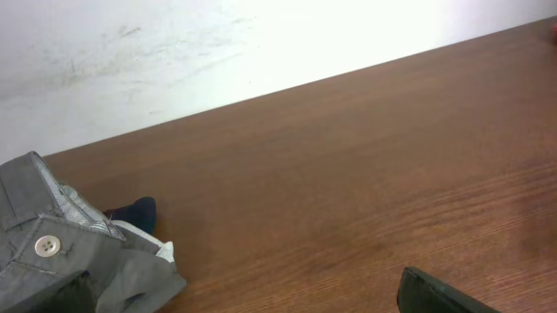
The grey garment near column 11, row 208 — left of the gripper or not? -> Yep
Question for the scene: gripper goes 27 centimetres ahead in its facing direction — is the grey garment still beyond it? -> Nope
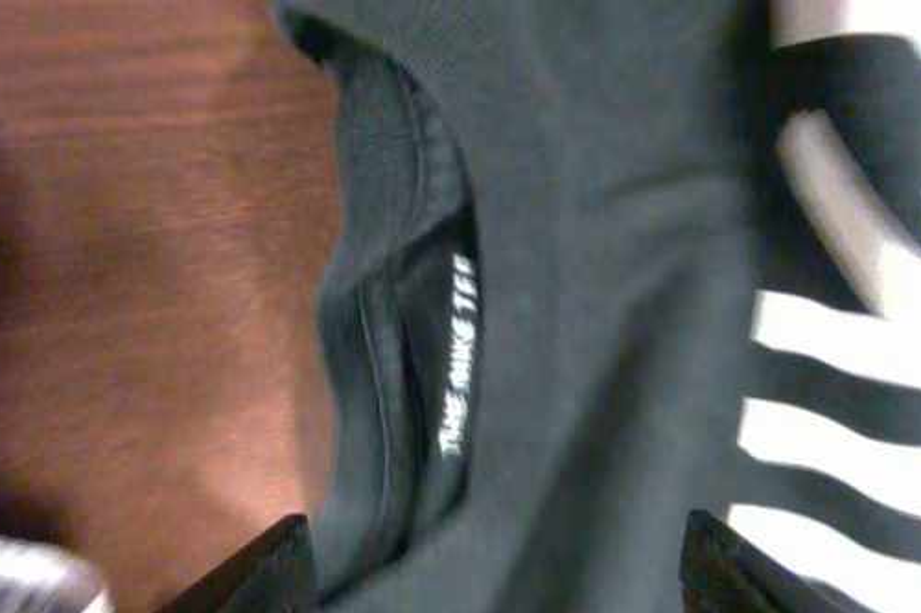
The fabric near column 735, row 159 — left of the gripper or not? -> Nope
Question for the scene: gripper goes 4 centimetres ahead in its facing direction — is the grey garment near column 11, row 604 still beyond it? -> Nope
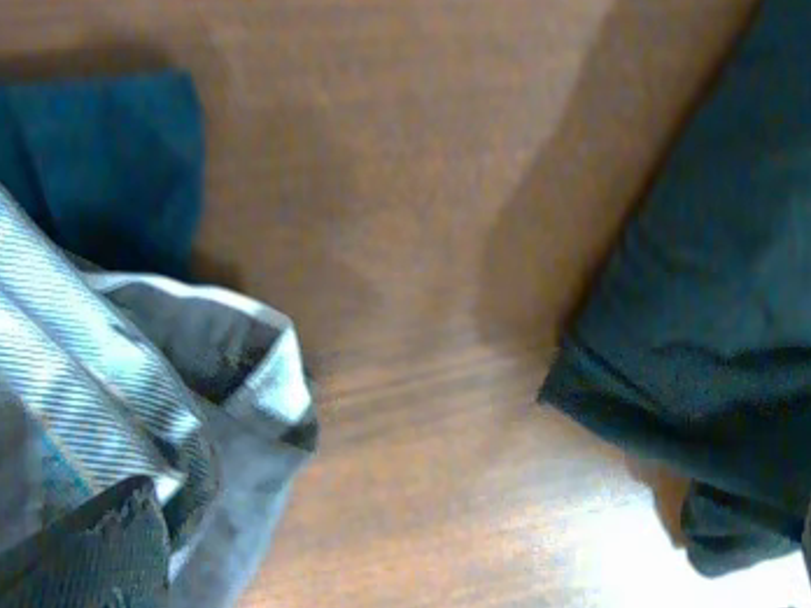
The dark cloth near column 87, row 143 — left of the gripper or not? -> Yep
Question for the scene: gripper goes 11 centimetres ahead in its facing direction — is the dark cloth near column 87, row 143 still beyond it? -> Yep
